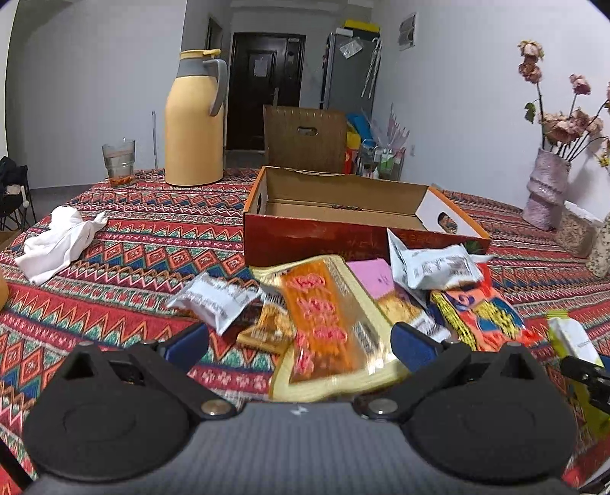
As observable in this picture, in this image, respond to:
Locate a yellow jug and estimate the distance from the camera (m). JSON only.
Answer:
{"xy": [194, 122], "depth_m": 0.514}

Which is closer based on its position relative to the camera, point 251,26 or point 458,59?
point 458,59

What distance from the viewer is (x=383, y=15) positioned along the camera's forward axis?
218.4 cm

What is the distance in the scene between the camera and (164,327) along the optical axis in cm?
23.6

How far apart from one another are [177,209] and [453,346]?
0.478 meters

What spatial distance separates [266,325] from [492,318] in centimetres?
19.8

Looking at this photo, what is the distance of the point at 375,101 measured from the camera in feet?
8.685

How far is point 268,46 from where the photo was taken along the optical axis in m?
3.701

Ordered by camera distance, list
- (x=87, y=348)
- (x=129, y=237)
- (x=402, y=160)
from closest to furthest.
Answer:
(x=87, y=348) < (x=129, y=237) < (x=402, y=160)

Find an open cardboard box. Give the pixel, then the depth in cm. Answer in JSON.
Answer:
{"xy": [343, 224], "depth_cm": 30.3}

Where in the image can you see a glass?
(119, 162)

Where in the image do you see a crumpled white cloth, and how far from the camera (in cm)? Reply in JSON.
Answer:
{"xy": [57, 240], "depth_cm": 28.7}

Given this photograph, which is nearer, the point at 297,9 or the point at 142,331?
the point at 142,331

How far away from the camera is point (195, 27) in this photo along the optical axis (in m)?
2.094

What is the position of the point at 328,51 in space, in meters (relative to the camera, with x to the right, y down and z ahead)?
(0.298, -2.147, 2.462)

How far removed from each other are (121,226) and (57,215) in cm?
11.9

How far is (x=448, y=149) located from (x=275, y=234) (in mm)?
1519

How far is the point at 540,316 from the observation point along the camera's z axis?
0.939 feet

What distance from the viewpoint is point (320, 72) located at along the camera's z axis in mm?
3932

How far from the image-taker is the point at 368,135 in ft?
8.318

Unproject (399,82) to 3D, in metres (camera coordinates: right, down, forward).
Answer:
(0.844, -1.471, 2.014)
